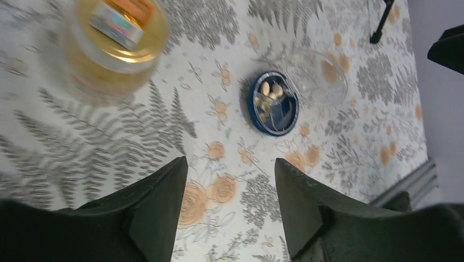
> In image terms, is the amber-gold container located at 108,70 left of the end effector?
yes
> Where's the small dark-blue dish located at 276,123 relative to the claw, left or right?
Pretty sure it's right.
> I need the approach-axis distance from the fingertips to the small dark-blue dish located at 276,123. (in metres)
0.101 m forward.
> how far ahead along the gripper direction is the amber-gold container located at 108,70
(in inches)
0.4 in along the approach axis.
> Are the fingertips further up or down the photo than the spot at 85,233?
In the photo, the fingertips appear further up.
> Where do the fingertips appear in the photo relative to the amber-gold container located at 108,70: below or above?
In the photo, the fingertips are below the amber-gold container located at 108,70.
